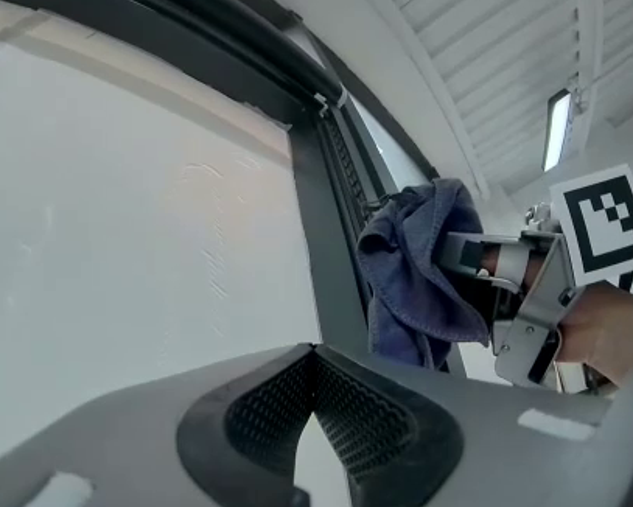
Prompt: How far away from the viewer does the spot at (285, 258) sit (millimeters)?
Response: I'd say 239 mm.

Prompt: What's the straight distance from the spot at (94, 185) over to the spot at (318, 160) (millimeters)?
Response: About 243 mm, straight-line.

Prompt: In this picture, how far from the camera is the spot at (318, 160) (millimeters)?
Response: Maybe 291 mm.

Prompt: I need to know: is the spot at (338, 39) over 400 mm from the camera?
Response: yep

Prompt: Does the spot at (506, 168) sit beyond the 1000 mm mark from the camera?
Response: yep

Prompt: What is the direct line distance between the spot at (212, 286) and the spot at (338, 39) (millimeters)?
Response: It's about 1259 mm.

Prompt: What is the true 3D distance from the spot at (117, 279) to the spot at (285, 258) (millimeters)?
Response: Best guess: 151 mm.

